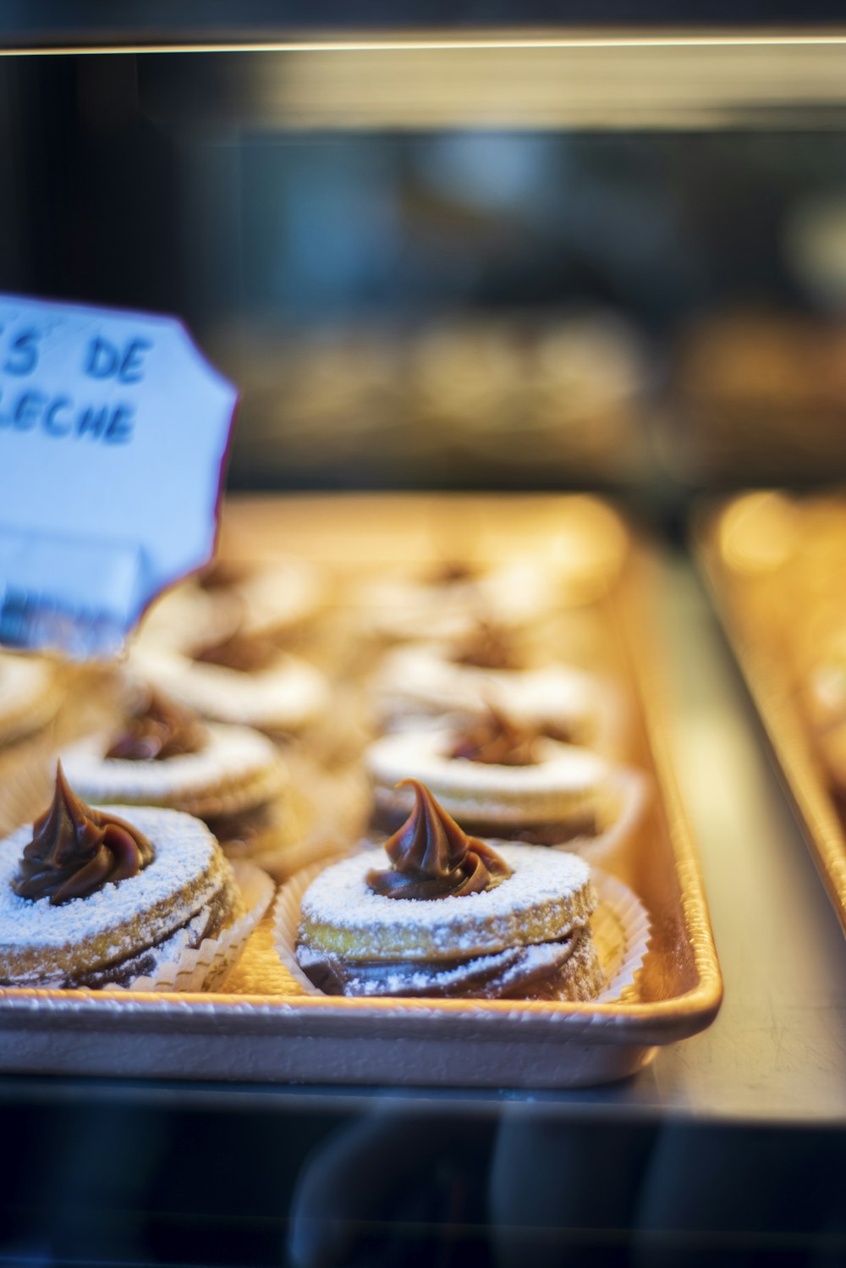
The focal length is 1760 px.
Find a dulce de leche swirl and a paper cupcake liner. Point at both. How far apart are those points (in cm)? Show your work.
Dulce de leche swirl: at (78, 850), depth ≈ 42.7 cm
Paper cupcake liner: at (606, 928), depth ≈ 46.1 cm
Gap across the image ≈ 13.4 cm
Depth gap = 46.1 - 42.7 = 3.4 cm
Straight-line distance = √(gap across the image² + depth gap²) = √(13.4² + 3.4²) = 13.8 cm
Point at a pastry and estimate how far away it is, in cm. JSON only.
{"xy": [451, 917], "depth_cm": 40.9}
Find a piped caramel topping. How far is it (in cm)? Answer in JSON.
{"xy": [436, 856], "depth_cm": 42.3}
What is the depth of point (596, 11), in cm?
38.7
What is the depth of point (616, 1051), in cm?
38.8
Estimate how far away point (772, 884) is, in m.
0.48
